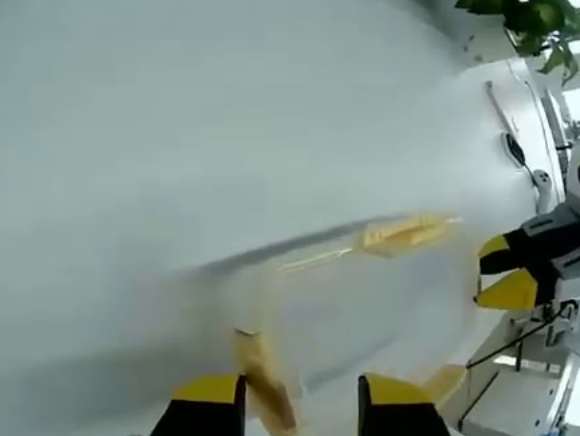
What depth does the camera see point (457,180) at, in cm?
approx. 31.1 centimetres
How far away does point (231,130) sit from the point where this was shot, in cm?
approx. 18.5 centimetres
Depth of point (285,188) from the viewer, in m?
approx. 0.199 metres
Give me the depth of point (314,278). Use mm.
approx. 200 millimetres
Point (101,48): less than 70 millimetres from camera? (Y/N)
N
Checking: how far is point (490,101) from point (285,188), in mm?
approx. 516 millimetres
